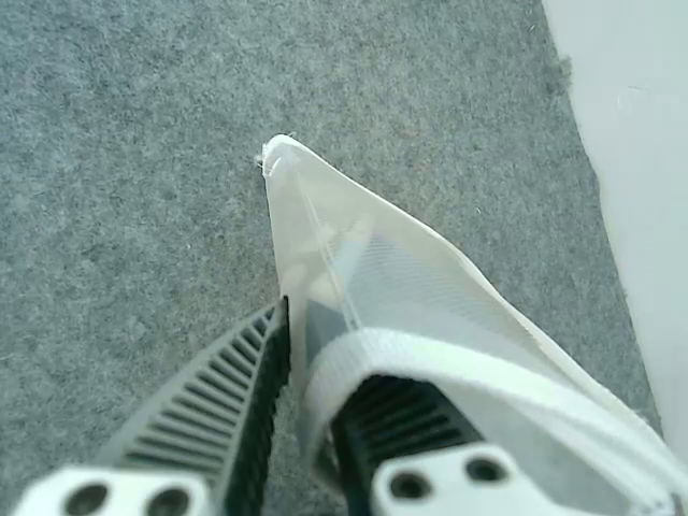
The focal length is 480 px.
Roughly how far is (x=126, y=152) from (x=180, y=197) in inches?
1.27

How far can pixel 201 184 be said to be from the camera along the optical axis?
0.827 feet

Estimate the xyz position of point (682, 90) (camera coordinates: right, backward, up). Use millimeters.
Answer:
(249, -356, 126)

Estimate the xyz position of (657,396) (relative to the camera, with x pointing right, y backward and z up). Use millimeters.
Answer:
(275, -426, -117)

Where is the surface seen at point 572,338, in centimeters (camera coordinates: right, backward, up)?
(17.5, -37.3, -5.8)

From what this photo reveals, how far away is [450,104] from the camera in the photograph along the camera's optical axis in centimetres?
33.8

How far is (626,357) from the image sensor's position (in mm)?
401

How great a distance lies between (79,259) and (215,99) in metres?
0.11

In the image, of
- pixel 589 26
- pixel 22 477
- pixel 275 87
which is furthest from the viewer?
pixel 589 26

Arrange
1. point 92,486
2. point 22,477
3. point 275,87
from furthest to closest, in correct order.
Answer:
1. point 275,87
2. point 22,477
3. point 92,486

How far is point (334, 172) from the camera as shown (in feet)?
0.93

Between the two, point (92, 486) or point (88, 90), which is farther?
point (88, 90)

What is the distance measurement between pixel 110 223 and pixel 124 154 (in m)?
0.03

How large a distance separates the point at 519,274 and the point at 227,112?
0.23 m

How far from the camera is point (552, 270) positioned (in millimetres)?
370

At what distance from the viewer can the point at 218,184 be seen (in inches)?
10.07

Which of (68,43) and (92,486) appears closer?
(92,486)

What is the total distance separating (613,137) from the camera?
0.40 meters

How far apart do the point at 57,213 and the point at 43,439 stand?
10.1 cm

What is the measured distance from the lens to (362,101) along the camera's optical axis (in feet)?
0.99

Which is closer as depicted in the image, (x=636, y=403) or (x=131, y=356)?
(x=131, y=356)

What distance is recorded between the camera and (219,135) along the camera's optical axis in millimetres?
258

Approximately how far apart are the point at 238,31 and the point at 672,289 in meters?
0.39
